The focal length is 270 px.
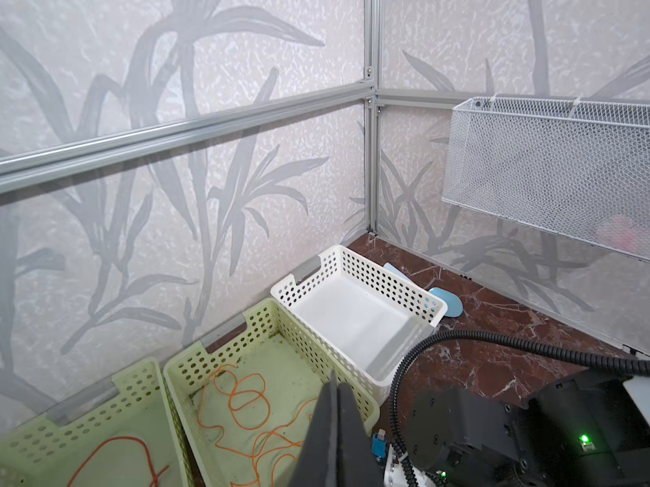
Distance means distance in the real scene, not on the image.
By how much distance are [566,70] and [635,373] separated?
495 millimetres

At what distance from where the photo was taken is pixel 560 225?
1.465 feet

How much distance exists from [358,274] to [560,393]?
0.467 m

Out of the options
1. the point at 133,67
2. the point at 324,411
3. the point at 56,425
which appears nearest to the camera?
the point at 324,411

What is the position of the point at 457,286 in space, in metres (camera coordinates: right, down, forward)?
(0.321, 0.097, 0.644)

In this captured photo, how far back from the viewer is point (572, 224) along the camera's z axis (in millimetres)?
435

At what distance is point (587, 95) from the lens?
436 millimetres

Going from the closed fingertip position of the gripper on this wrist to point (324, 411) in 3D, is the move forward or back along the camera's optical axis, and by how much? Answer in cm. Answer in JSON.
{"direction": "back", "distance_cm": 1.7}

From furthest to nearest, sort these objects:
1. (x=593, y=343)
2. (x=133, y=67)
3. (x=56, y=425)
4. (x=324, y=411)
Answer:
(x=593, y=343) > (x=56, y=425) > (x=133, y=67) > (x=324, y=411)

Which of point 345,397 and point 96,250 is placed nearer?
point 345,397

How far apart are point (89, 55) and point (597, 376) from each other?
0.609 metres

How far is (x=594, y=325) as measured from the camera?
56.4cm

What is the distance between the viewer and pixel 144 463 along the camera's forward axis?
42.2 centimetres

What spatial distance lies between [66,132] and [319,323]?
492mm

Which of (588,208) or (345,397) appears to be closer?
(345,397)

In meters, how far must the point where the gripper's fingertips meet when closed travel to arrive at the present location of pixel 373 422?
0.321

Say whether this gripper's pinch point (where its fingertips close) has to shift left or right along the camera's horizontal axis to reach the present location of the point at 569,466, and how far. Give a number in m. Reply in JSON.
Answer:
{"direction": "right", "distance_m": 0.168}

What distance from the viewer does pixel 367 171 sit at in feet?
2.678

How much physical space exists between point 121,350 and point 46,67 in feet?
1.354

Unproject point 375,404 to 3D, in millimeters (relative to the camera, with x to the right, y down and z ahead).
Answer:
(71, 207, 374)

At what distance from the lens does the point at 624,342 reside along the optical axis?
53.7cm

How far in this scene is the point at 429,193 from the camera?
0.727 meters

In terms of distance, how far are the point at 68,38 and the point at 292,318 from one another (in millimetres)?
470

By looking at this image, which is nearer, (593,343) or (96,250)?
(96,250)

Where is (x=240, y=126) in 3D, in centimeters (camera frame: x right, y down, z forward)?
(-14.3, -18.8, 47.6)

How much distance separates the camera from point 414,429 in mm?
238

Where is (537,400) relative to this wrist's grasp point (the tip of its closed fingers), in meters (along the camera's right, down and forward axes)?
(0.177, 0.074, 0.129)
